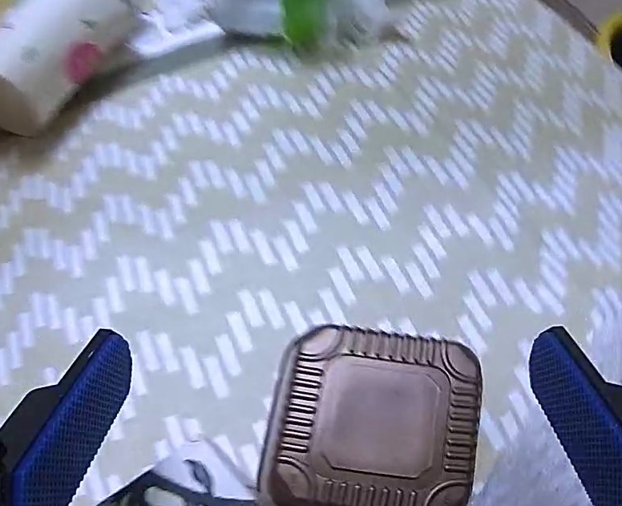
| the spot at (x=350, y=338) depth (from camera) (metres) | 0.157 |
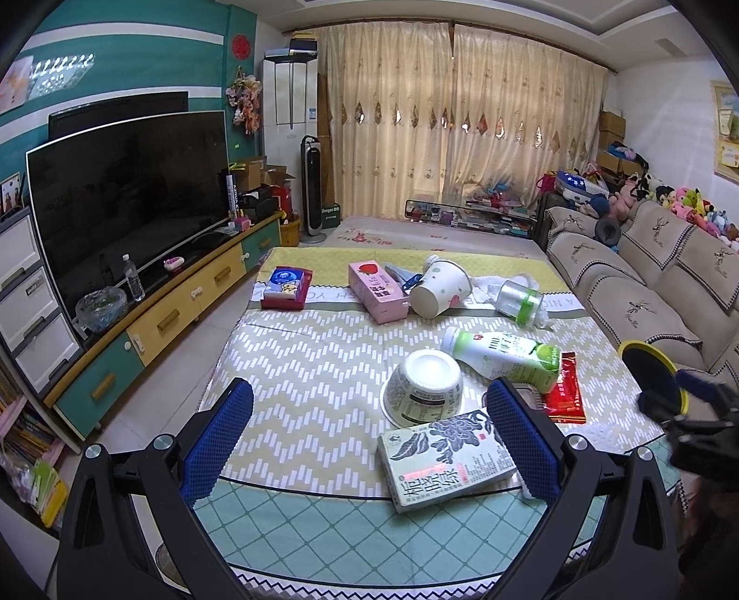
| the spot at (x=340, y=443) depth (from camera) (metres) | 0.259 |
